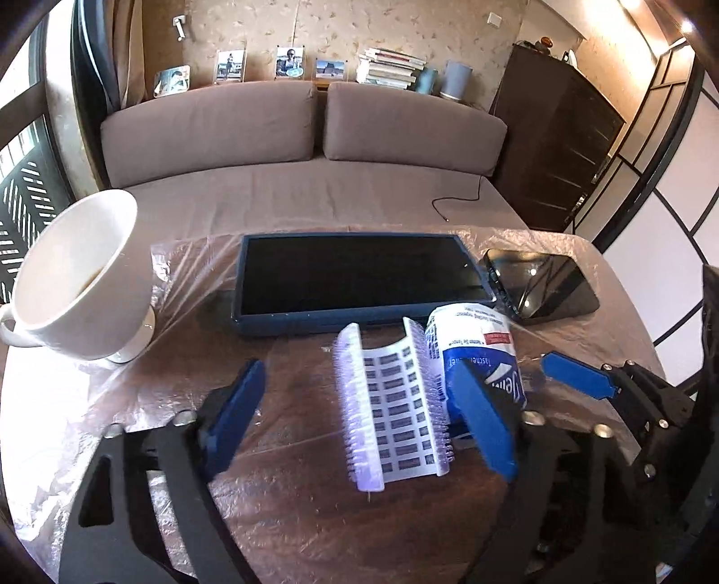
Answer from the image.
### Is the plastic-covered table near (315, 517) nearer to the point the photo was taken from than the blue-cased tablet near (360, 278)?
yep

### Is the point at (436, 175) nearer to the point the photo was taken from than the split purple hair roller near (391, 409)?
nope

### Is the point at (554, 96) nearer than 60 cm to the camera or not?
nope

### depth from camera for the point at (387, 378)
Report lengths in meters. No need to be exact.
around 0.12 m

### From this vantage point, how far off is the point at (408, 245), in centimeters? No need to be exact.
around 17 cm

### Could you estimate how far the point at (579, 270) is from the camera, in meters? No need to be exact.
around 0.22 m

